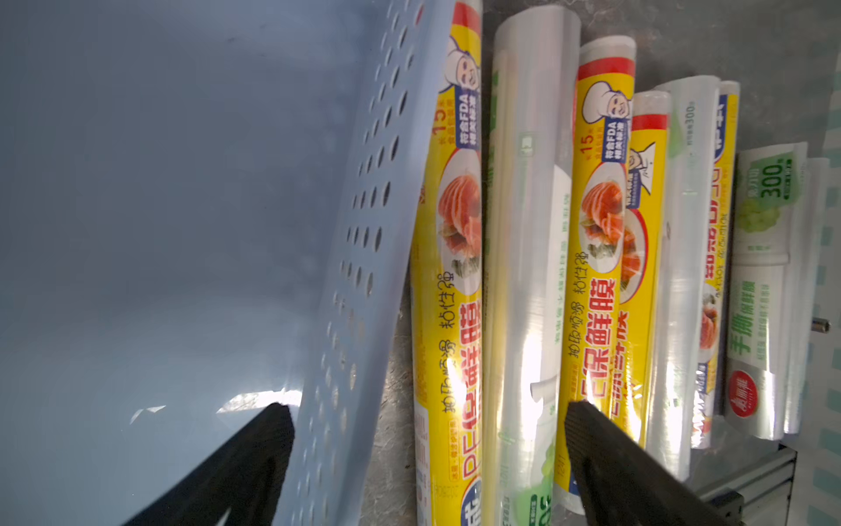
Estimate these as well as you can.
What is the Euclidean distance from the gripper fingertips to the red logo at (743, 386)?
43.6 centimeters
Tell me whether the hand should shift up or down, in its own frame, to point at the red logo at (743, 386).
down
